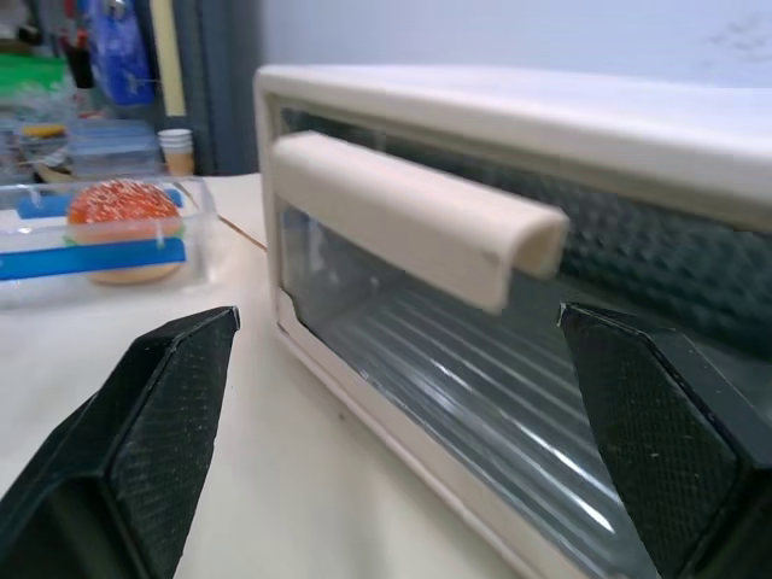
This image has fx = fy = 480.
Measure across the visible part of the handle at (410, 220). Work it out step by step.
Physical span ≈ 3.4 cm
Endpoints: (397, 266), (427, 169)
Apparent span = √((427 - 397)² + (266 - 169)²) = 102 px
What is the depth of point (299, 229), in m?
0.289
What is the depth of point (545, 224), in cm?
12.8
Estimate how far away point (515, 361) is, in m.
0.288
